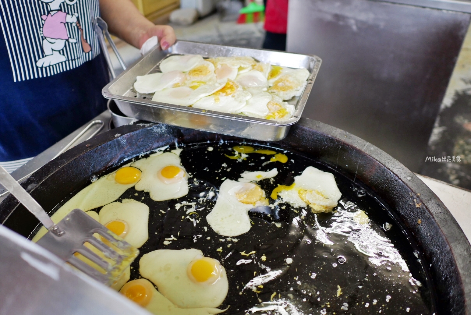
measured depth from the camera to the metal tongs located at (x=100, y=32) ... 73.4 cm
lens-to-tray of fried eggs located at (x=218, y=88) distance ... 67.2 cm
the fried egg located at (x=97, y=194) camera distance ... 62.4 cm
